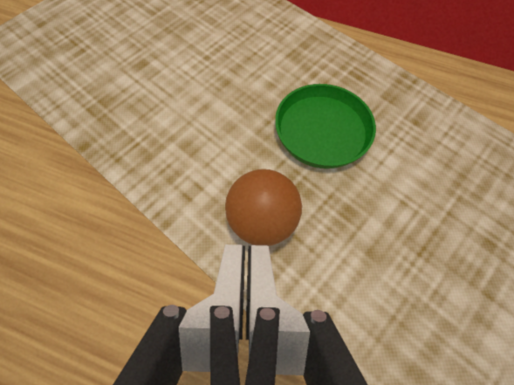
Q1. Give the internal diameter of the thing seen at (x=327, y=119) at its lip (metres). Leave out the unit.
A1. 0.06

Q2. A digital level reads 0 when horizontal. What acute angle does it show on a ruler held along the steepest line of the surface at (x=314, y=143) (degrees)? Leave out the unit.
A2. 0

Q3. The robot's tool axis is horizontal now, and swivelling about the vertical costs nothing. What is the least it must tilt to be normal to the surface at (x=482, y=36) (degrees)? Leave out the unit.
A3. 0

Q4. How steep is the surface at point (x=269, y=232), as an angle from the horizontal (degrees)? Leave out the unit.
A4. 63

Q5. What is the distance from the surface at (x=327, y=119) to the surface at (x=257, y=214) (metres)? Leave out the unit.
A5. 0.11

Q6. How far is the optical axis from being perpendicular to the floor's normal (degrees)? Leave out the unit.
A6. 64

